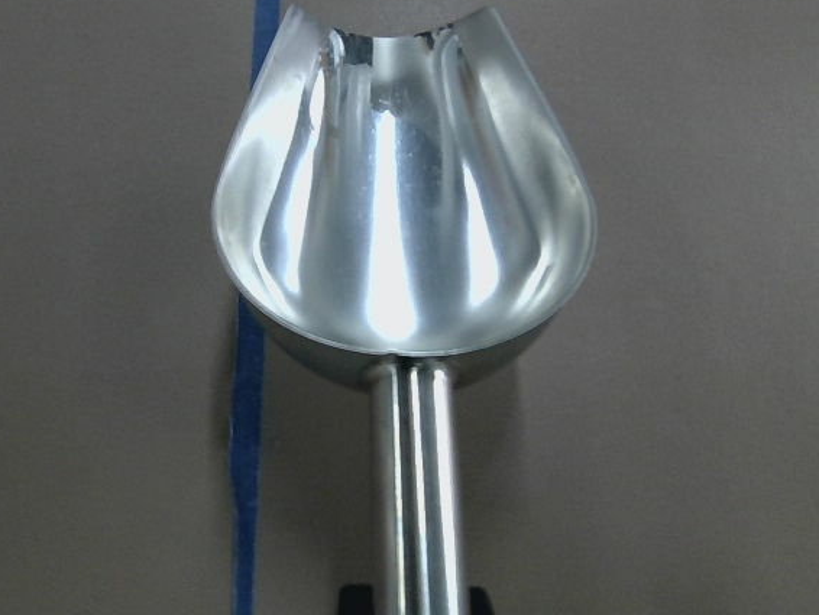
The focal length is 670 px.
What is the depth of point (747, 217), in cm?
23.9
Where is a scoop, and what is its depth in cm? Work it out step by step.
Location: (440, 198)
Edges: (289, 351), (593, 213)
Apparent size = √((593 − 289)² + (351 − 213)²) = 334 px
Real size ≈ 8.5 cm
Depth = focal length × real size ÷ apparent size = 670 × 8.5 ÷ 334 = 17.1 cm
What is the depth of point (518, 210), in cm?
17.8
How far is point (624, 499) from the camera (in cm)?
20.9
